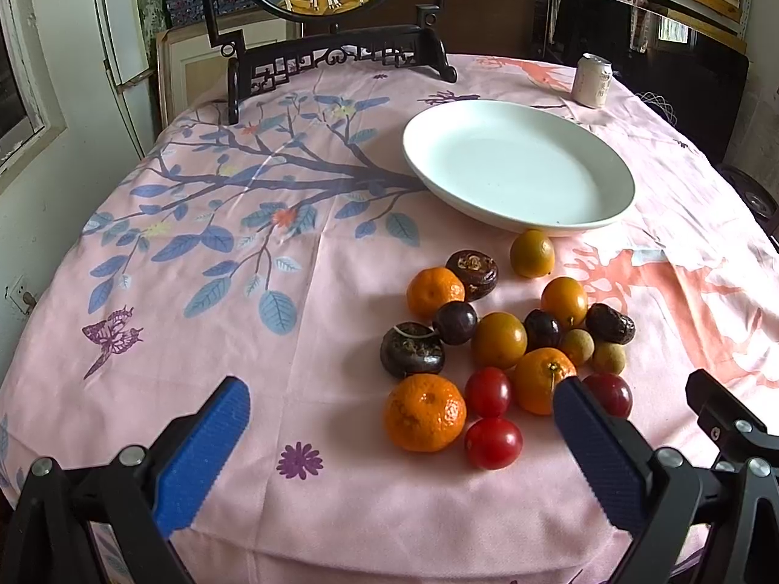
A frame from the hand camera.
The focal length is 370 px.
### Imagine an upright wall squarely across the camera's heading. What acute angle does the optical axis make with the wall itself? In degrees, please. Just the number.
39

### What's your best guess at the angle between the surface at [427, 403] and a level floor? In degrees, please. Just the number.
3

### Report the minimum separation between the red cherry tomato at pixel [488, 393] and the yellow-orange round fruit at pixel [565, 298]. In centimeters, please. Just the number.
6.2

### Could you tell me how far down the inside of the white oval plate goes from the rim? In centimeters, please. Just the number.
3.0

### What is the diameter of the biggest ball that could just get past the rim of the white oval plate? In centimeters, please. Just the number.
24.8

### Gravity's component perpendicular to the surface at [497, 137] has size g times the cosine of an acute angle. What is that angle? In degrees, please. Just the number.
6

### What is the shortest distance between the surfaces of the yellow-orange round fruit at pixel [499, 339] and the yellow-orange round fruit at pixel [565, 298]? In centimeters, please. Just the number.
3.2

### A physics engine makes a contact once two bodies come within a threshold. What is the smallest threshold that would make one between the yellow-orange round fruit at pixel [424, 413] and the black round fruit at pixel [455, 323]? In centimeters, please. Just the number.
2.7

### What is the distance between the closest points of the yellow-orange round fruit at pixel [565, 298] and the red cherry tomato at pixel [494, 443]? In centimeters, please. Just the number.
8.4

